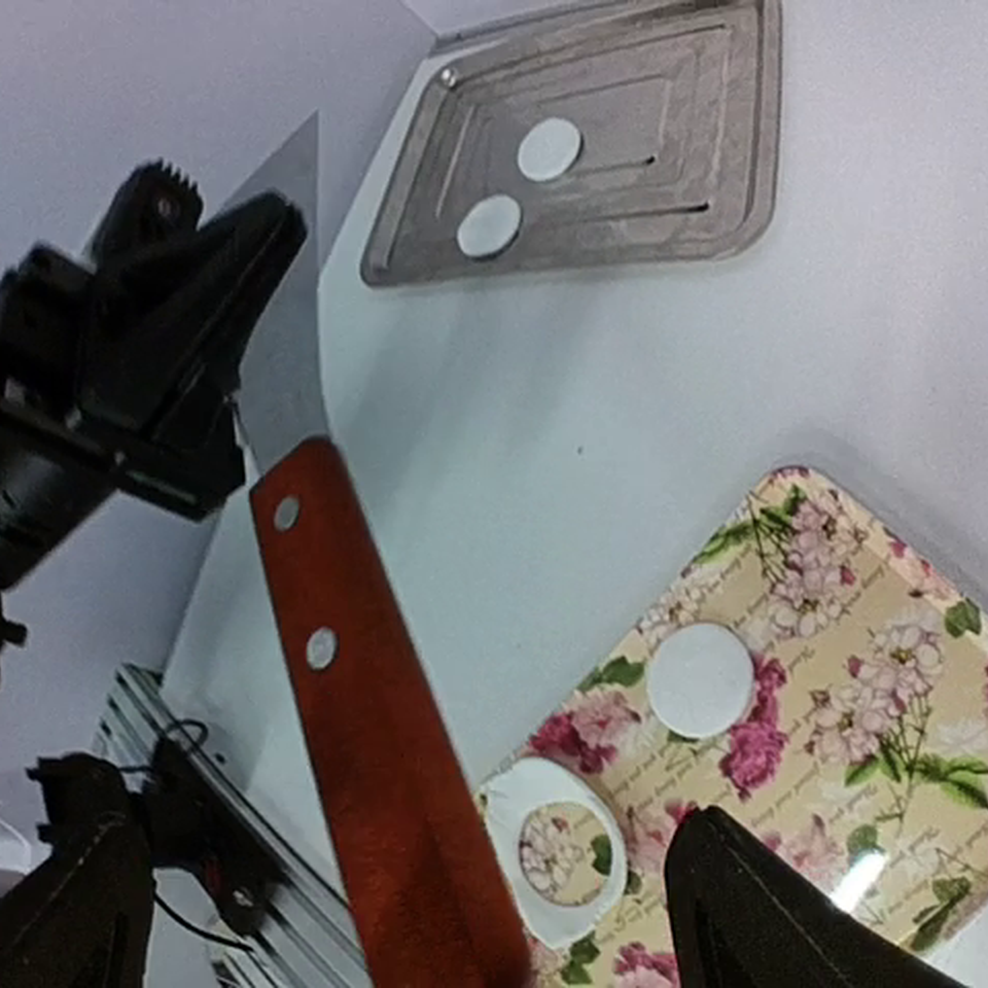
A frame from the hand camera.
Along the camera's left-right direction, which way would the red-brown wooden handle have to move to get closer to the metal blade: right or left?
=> left
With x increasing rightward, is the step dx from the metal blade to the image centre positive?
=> yes
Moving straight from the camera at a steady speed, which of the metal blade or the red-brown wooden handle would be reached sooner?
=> the red-brown wooden handle
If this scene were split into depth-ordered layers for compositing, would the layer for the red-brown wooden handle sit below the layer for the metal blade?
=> no
